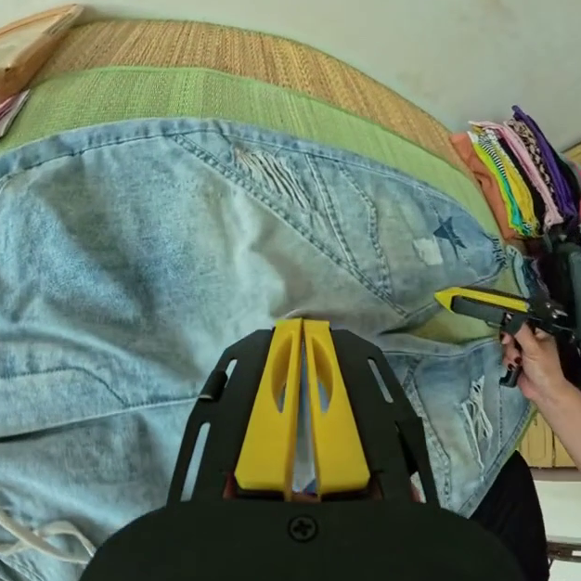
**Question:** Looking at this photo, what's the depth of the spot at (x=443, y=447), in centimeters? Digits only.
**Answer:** 35.0

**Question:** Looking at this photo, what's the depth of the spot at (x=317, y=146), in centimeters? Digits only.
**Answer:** 47.4

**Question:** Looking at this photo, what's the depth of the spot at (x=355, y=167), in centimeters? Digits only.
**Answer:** 51.3

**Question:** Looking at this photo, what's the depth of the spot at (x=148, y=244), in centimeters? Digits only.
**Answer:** 28.0

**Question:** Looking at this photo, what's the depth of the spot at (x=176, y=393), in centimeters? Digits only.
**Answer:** 22.8

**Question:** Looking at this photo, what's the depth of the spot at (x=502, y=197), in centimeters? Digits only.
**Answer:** 90.6

